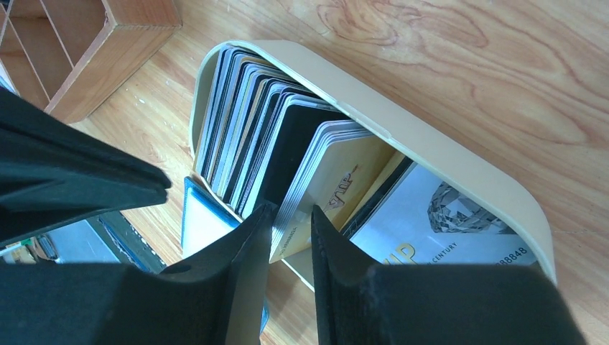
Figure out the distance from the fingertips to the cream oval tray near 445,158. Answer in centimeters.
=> 7.3 centimeters.
